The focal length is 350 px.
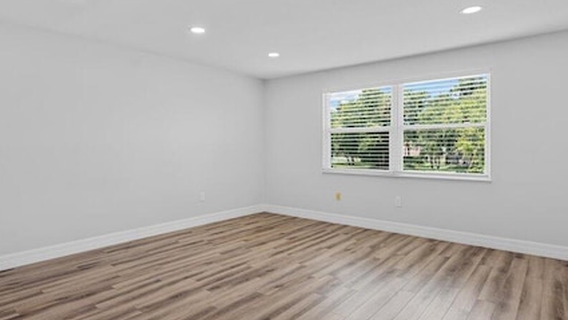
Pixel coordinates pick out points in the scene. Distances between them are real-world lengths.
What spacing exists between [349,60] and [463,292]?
3214 mm

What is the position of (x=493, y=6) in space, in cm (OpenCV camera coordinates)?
(178, -132, 314)

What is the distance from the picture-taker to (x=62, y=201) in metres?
3.69

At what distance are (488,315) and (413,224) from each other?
2.28m

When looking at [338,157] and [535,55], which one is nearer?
[535,55]

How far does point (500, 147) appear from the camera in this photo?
14.0 feet

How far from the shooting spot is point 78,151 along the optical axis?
381 cm

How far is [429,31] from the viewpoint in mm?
3773

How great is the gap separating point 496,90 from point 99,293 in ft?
15.1

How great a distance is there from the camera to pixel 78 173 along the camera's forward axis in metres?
3.81

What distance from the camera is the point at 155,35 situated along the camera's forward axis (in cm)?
375

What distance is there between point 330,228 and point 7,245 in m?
3.86

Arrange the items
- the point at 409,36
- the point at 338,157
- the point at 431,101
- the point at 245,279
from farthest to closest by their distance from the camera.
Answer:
the point at 338,157 > the point at 431,101 > the point at 409,36 > the point at 245,279

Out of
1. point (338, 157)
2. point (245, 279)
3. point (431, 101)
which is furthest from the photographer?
point (338, 157)

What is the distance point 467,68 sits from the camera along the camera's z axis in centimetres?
443

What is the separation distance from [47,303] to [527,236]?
4.70m

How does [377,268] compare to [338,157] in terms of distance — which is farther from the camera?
[338,157]

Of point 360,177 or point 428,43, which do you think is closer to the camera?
point 428,43

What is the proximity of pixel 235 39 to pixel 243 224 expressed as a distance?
2715 mm

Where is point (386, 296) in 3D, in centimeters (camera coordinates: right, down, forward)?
(79, 106, 288)

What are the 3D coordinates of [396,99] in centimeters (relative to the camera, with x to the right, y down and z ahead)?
(154, -84, 504)

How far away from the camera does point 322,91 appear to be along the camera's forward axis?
226 inches

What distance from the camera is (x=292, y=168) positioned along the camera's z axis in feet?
20.1
